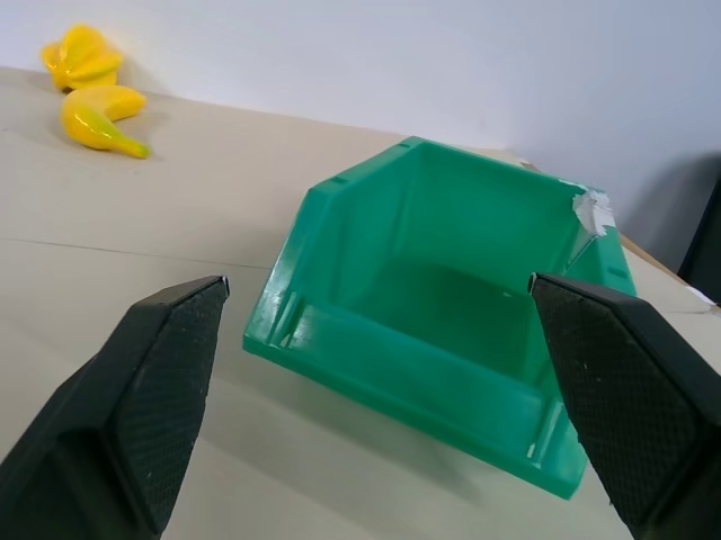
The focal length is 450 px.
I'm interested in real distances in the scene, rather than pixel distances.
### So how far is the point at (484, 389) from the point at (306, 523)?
Approx. 7.7 centimeters.

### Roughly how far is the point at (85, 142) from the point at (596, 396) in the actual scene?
Approx. 45.8 centimeters.

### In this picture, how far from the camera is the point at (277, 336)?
Approx. 15.5 centimeters.

